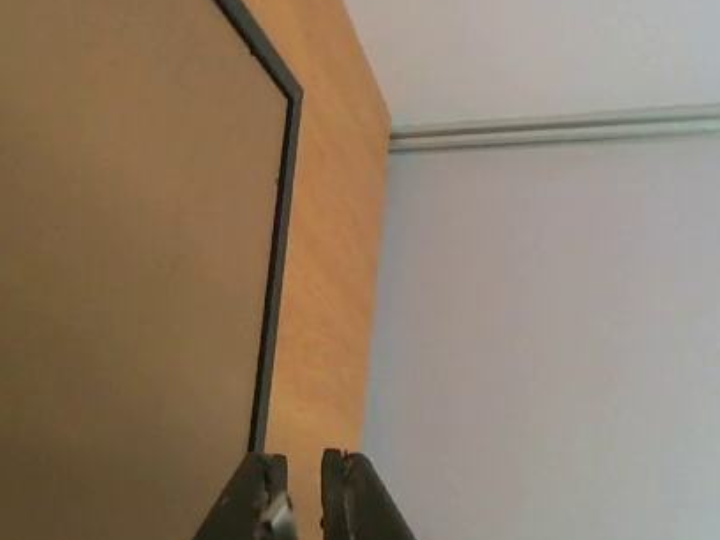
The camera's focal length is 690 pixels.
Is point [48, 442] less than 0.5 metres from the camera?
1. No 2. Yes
2.
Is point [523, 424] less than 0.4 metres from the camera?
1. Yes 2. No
2.
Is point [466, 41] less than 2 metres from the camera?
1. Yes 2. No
1.
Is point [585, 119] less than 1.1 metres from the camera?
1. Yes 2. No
1.
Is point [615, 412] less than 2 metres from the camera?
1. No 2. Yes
2.
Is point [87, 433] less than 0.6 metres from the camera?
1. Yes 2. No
1.
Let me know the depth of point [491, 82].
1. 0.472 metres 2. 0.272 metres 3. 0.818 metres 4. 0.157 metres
3.
